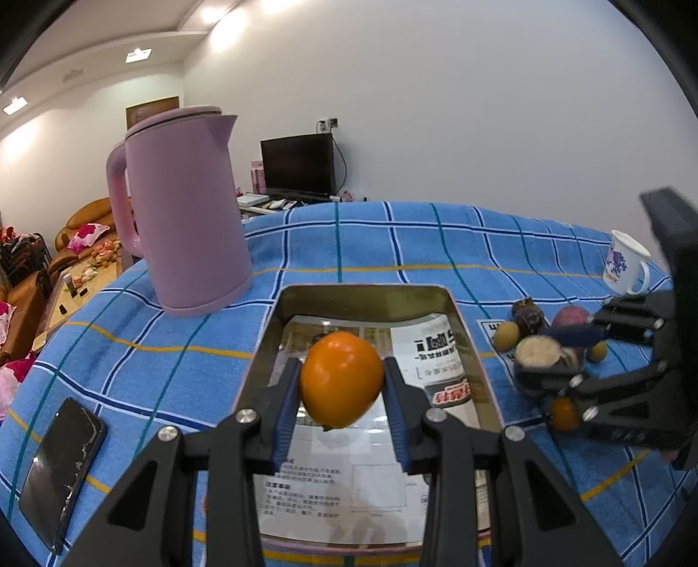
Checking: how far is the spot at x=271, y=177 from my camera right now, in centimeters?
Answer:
The camera is 200.6 centimeters from the spot at x=271, y=177.
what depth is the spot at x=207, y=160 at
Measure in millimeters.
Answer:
It's about 218 millimeters away.
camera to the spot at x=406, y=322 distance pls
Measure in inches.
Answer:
Somewhere near 9.9 inches.
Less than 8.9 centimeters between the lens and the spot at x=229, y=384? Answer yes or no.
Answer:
no
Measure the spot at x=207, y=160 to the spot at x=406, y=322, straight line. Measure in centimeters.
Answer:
That's roughly 25.8 centimeters.
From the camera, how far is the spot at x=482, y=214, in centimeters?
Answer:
38.7 centimeters from the camera.
